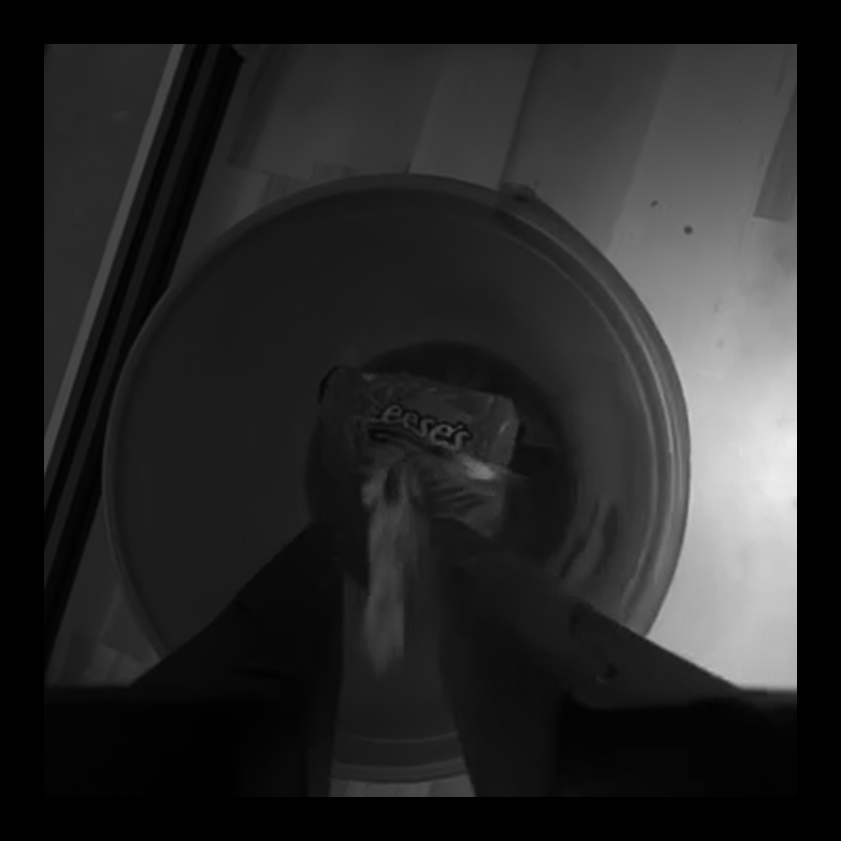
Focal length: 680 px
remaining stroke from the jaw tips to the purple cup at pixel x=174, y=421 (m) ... 0.10
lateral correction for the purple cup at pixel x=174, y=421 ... left
